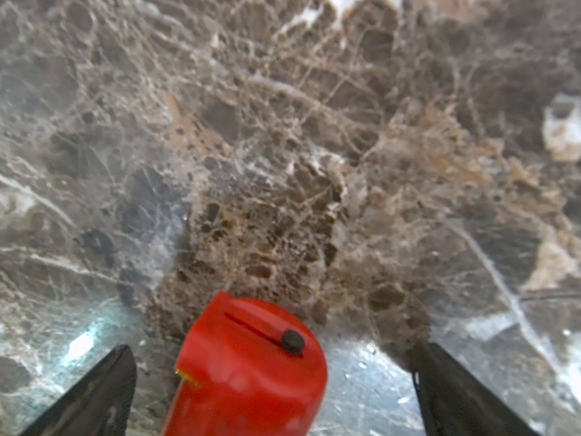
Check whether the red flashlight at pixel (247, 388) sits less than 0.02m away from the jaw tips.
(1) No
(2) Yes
1
